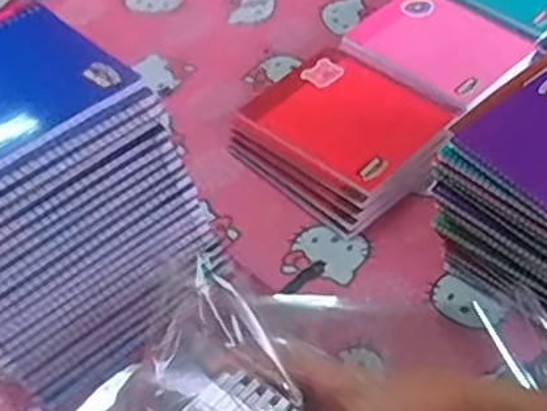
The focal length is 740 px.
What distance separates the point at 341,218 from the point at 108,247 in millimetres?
230

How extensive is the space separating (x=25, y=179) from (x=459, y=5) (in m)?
0.587

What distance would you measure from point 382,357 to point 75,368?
10.55 inches

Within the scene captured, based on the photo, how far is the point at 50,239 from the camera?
0.652 meters

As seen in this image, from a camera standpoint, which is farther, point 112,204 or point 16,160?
point 112,204

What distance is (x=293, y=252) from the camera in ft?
2.619

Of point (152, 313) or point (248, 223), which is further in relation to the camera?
point (248, 223)

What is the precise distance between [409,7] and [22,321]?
58.5 centimetres

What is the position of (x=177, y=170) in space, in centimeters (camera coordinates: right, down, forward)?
(-7.3, -3.0, 68.5)

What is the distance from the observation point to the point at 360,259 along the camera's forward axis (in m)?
0.776

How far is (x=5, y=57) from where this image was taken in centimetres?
66.9

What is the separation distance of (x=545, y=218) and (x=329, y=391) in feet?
0.718

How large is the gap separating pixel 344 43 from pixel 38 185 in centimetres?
43.5

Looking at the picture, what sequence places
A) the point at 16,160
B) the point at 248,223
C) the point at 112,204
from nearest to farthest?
the point at 16,160 → the point at 112,204 → the point at 248,223

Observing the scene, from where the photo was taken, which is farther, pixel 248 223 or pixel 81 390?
pixel 248 223

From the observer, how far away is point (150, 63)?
1042 mm

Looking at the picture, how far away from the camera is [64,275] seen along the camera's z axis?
0.680 m

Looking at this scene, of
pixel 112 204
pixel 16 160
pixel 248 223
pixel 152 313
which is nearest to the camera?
pixel 16 160

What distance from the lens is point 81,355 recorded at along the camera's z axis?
2.401 feet

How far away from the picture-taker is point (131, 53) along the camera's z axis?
107.4cm

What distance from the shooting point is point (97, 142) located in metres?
0.633

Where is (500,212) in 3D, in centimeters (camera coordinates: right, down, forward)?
(19.0, 0.5, 60.3)

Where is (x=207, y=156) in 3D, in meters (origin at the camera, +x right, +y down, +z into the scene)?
(-0.066, -0.056, 0.915)
